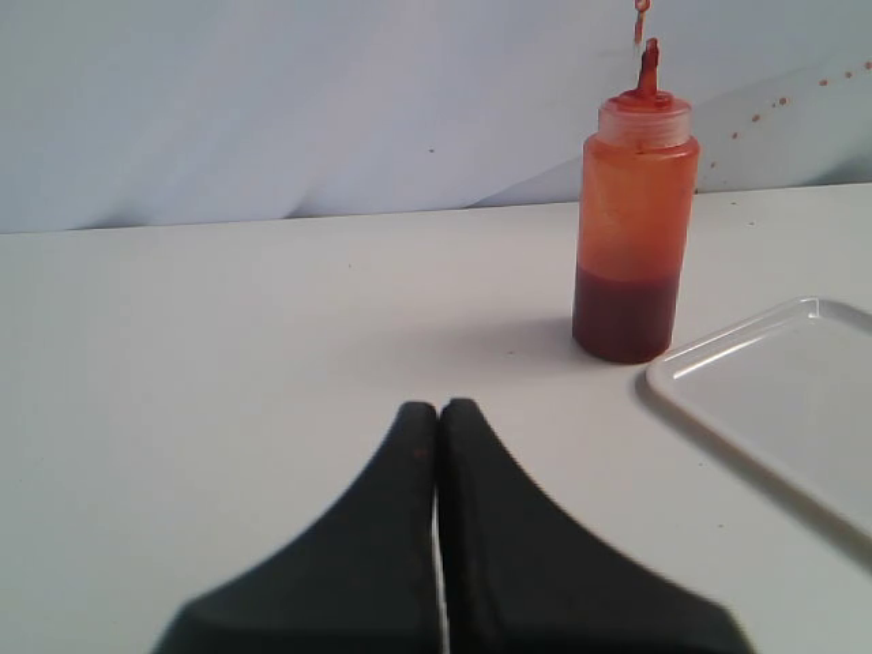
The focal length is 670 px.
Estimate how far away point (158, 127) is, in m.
0.63
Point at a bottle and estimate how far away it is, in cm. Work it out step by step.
Pixel: (634, 220)
Endpoints: (581, 197), (691, 204)
Apparent span = sqrt((691 - 581)^2 + (204 - 197)^2) = 110 px
Actual span: about 6.6 cm
Depth = focal length * actual span / apparent span = 670 * 6.6 / 110 = 40.2 cm
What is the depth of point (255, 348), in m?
0.49
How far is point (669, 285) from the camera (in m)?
0.44
